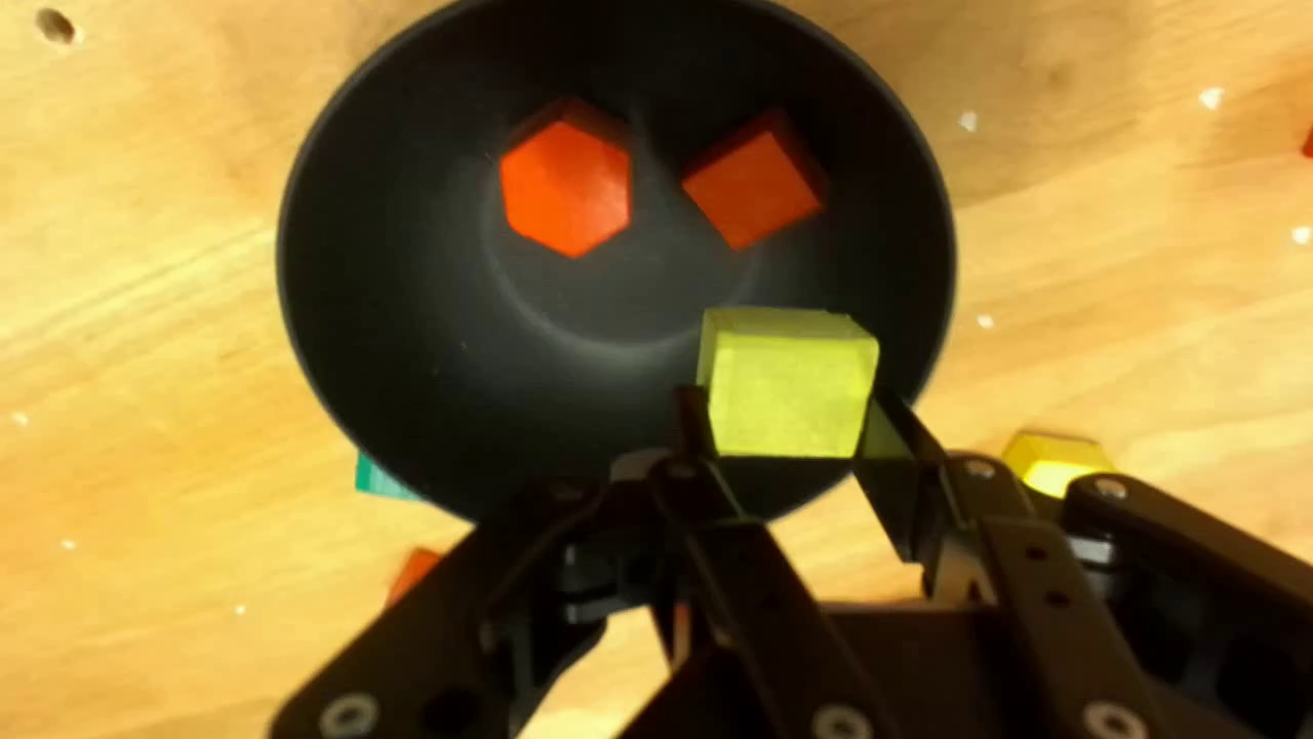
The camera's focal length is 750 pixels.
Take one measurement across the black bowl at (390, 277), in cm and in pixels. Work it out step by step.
Real span ≈ 15.9 cm
Edge pixels: (283, 309), (922, 138)
Span in pixels = √((922 − 283)² + (309 − 138)²) = 661 px
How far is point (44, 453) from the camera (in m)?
0.302
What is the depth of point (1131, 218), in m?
0.253
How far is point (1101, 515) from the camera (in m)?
0.115
